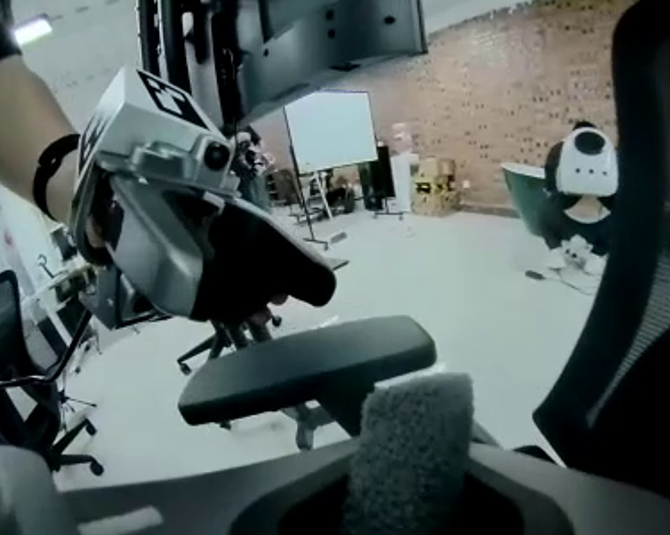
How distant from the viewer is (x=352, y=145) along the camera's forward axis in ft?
10.703

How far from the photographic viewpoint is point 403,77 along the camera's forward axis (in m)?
3.528

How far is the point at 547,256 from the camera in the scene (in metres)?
1.745

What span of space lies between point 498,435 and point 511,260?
5.204 feet

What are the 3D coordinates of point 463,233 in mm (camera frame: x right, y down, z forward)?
(1341, -394, 2657)

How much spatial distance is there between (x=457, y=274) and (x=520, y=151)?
1932 mm

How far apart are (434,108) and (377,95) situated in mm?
1237

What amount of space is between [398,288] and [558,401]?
1.687m

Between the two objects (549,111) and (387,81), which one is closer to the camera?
(549,111)

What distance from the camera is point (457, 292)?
163.4cm

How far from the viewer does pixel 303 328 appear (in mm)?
1719

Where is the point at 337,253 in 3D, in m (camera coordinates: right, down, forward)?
(0.025, -0.153, 2.907)

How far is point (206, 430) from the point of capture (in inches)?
43.66

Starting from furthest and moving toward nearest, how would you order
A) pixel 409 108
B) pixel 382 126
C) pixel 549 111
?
1. pixel 382 126
2. pixel 409 108
3. pixel 549 111

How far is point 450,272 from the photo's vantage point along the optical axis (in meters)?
1.905

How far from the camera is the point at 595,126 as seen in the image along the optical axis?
1.687 meters

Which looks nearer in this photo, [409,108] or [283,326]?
[283,326]

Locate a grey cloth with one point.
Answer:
[405, 471]
